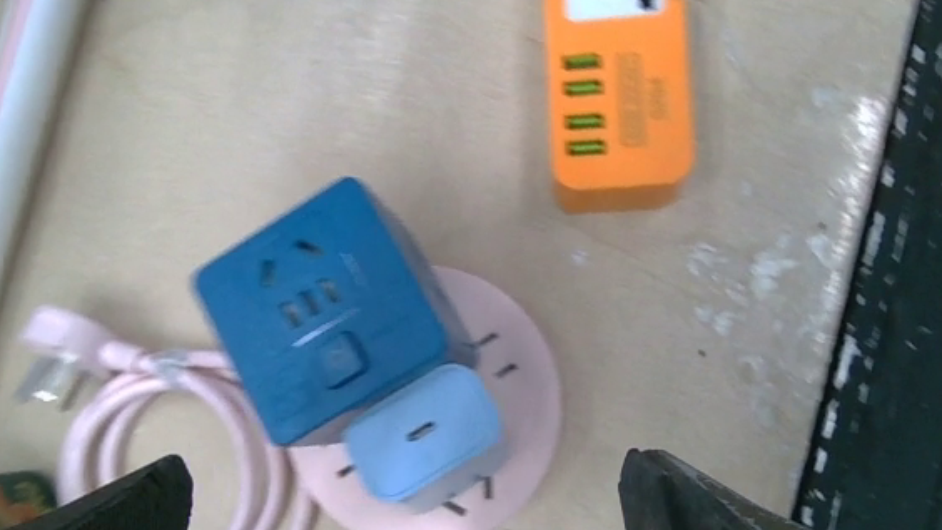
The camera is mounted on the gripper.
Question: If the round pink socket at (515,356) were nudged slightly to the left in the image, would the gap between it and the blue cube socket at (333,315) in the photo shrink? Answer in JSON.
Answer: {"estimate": "yes"}

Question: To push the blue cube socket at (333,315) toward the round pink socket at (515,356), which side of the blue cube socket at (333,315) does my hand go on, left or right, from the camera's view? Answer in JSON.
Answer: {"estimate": "left"}

